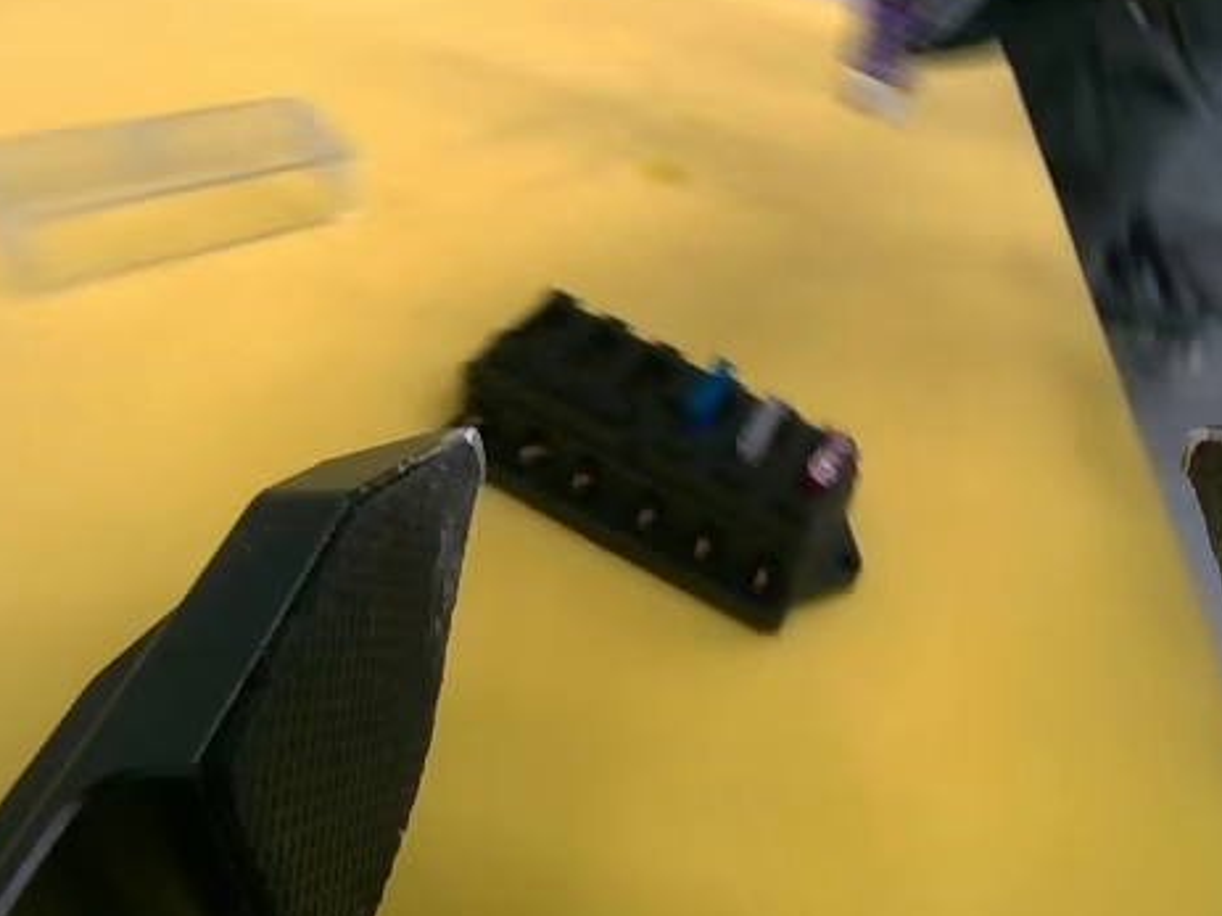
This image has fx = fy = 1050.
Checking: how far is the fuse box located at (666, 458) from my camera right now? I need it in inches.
8.7

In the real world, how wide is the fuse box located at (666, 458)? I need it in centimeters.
4.9

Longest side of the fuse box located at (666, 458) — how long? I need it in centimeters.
9.8

